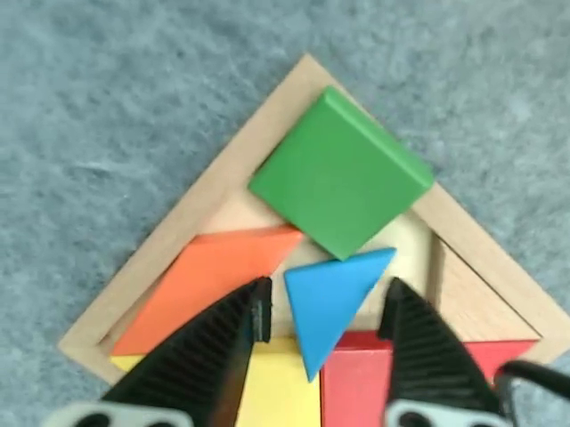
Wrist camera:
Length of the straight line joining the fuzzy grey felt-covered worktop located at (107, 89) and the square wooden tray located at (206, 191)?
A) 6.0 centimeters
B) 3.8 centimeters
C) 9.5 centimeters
B
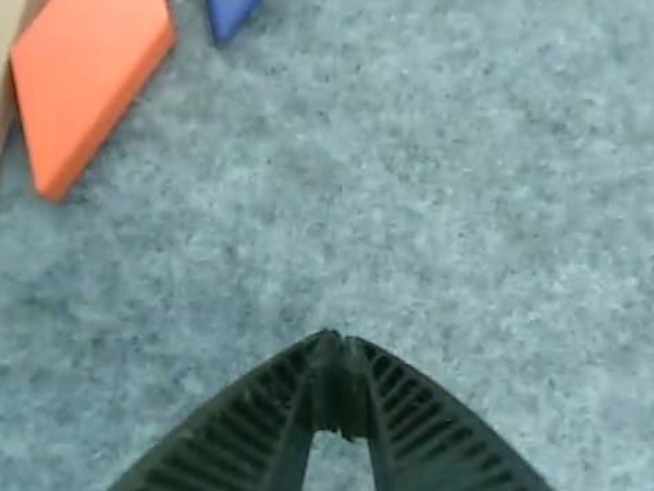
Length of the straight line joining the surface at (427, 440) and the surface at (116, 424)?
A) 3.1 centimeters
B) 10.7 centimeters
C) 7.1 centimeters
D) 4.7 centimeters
C
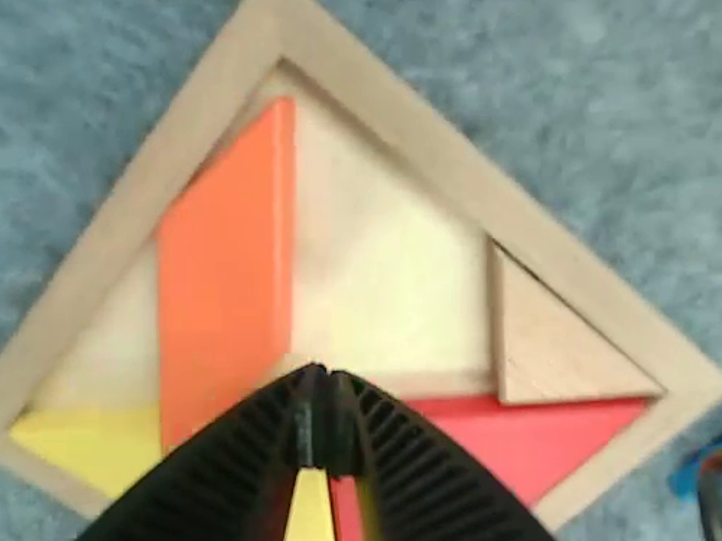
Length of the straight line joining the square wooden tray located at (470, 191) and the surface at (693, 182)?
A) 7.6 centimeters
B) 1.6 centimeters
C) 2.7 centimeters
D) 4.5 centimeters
D
